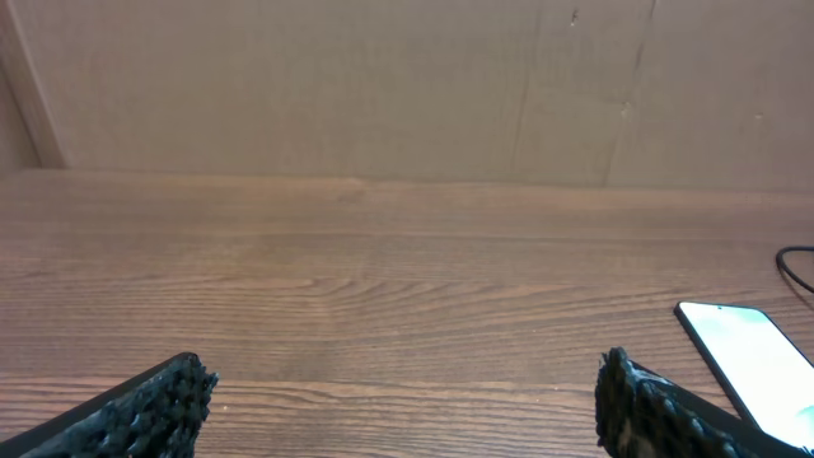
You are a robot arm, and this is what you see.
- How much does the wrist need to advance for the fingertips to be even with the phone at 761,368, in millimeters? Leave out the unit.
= 165
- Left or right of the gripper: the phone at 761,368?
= right
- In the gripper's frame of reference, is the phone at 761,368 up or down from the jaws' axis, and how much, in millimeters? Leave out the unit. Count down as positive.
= 161
